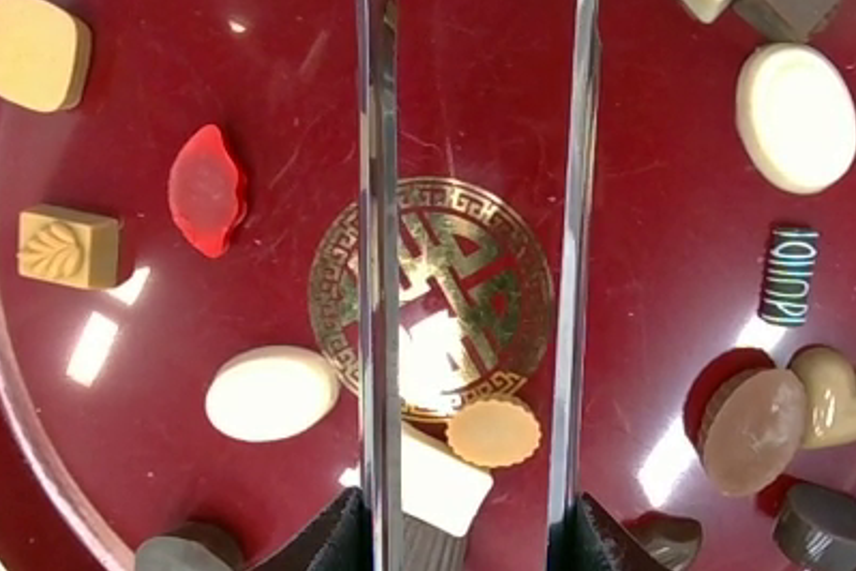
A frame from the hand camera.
Suppose the picture is rotated 180 degrees. Which side of the gripper would the tan square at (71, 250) then be on, right or left?
right
Scanning the gripper right-to-left across the camera view, does it line up with the tan square after or before crossing where it is now?
after
